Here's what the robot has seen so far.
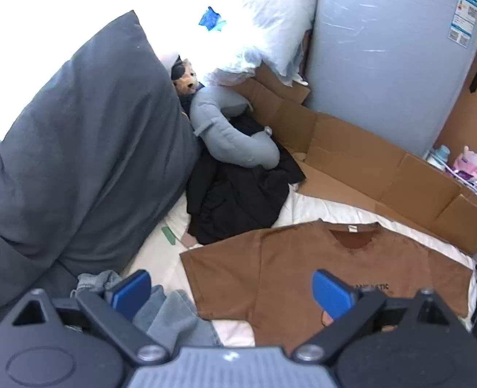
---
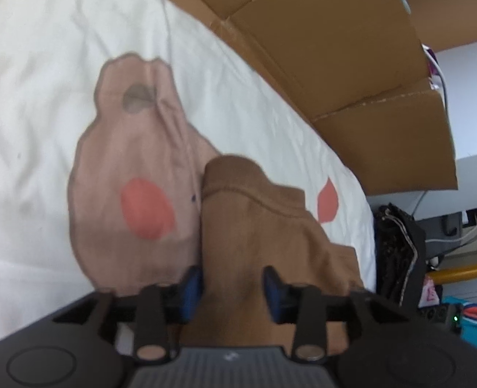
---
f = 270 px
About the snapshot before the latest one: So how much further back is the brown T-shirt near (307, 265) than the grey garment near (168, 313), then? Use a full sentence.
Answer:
Along the optical axis, the brown T-shirt near (307, 265) lies beyond the grey garment near (168, 313) by 13.9 centimeters.
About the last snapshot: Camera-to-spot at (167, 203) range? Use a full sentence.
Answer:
The picture puts the spot at (167, 203) at a depth of 15.7 centimeters.
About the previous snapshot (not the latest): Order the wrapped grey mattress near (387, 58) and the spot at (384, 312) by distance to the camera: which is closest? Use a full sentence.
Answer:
Between the wrapped grey mattress near (387, 58) and the spot at (384, 312), the one more in the foreground is the spot at (384, 312).
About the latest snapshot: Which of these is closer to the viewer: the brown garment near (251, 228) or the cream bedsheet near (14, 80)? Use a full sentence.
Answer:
Depth-wise, of the brown garment near (251, 228) and the cream bedsheet near (14, 80), the nearer is the cream bedsheet.
